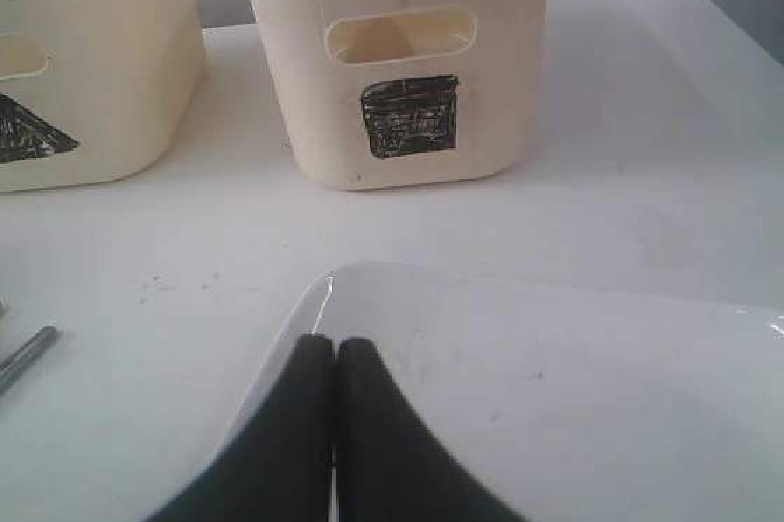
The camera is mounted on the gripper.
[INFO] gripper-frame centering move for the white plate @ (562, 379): right by 0.108 m and down by 0.119 m
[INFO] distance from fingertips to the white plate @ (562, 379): 0.234 m
